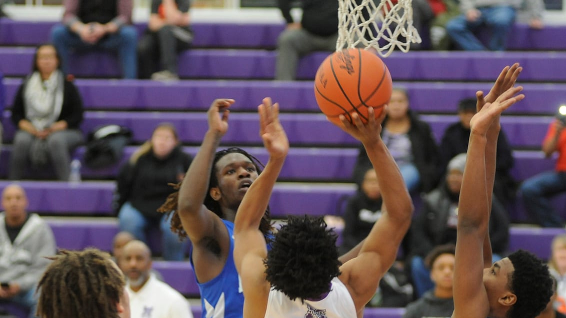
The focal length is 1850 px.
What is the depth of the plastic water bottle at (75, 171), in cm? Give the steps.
Edges: (75, 158), (74, 182)
True span ≈ 25.3 cm
Span in the image = √((75 − 74)² + (182 − 158)²) = 24 px
Distance = focal length × true span ÷ span in the image = 1850 × 25.3 ÷ 24 = 1950.2 cm
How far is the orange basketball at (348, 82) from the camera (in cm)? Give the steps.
Edges: (314, 86), (392, 86)
True span ≈ 30.7 cm
Span in the image = 392 − 314 = 78 px
Distance = focal length × true span ÷ span in the image = 1850 × 30.7 ÷ 78 = 728.1 cm
